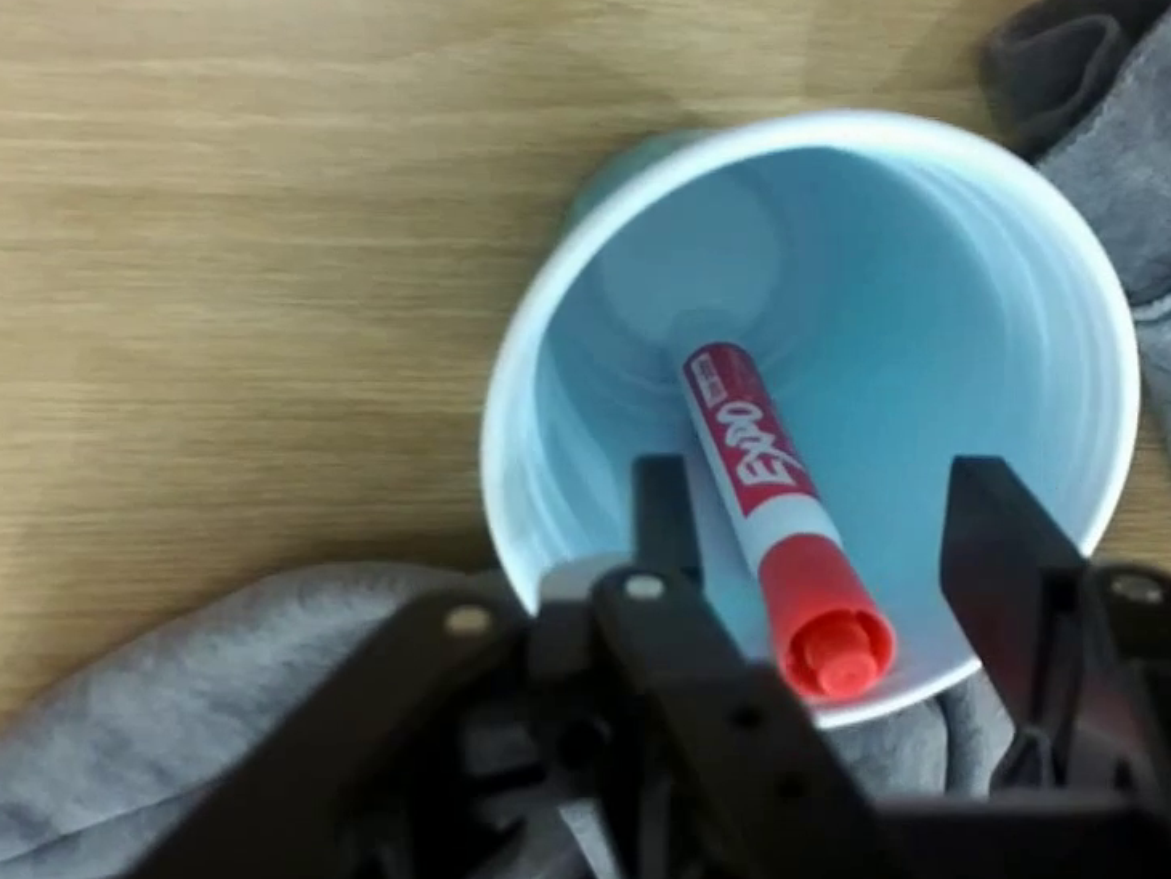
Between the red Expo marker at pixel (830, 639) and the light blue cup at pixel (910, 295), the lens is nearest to the red Expo marker.
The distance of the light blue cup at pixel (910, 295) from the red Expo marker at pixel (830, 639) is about 0.08 m.
